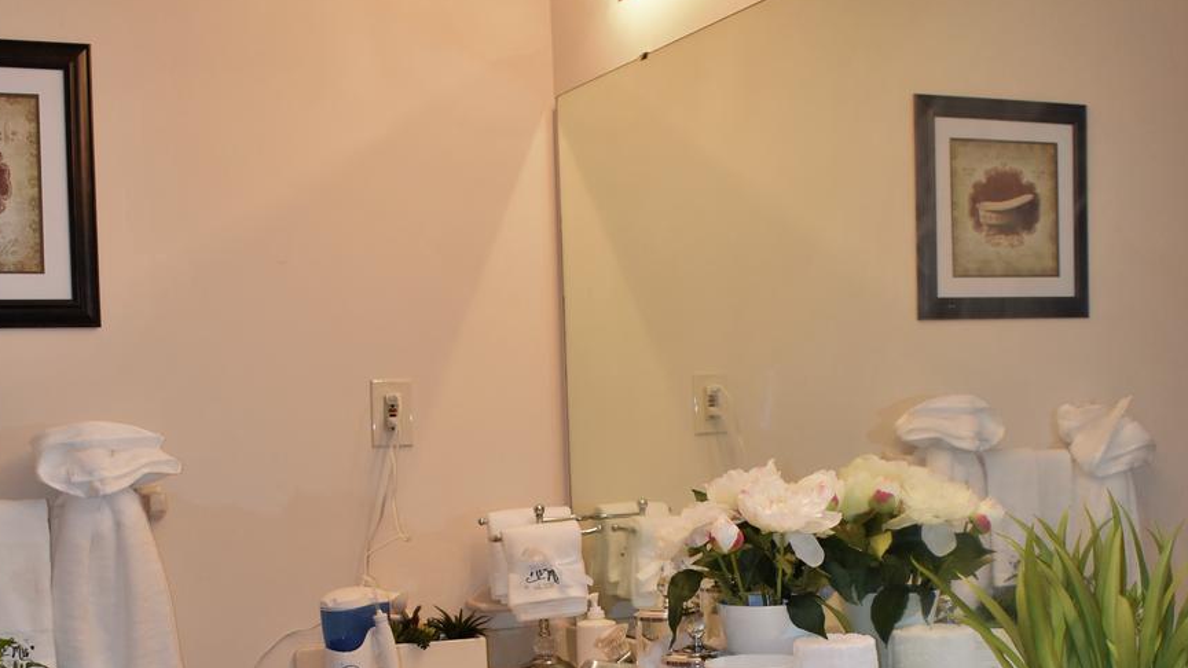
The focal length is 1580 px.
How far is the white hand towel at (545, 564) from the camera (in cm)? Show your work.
Opposite edges: (546, 521), (546, 620)
True span ≈ 18.3 cm
Span in pixels = 620 − 521 = 99 px
Depth = focal length × true span ÷ span in pixels = 1580 × 18.3 ÷ 99 = 292.1 cm
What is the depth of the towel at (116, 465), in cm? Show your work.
Opposite edges: (35, 472), (165, 447)
True span ≈ 22.9 cm
Span in pixels = √((165 − 35)² + (472 − 447)²) = 132 px
Depth = focal length × true span ÷ span in pixels = 1580 × 22.9 ÷ 132 = 274.1 cm
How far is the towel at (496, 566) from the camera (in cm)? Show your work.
Opposite edges: (504, 508), (504, 604)
True span ≈ 18.7 cm
Span in pixels = 604 − 508 = 96 px
Depth = focal length × true span ÷ span in pixels = 1580 × 18.7 ÷ 96 = 307.8 cm
